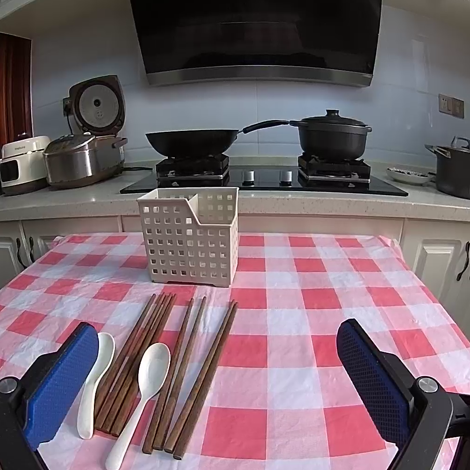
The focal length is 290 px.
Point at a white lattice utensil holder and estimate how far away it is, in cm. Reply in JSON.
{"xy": [191, 240], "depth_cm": 44.3}
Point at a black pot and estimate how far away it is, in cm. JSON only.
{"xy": [331, 137], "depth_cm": 75.9}
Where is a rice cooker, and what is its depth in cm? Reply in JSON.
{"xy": [22, 168], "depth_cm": 92.6}
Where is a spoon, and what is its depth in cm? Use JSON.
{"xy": [84, 423], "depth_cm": 21.5}
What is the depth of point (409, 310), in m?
0.36
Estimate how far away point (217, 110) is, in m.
1.12
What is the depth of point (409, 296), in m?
0.40
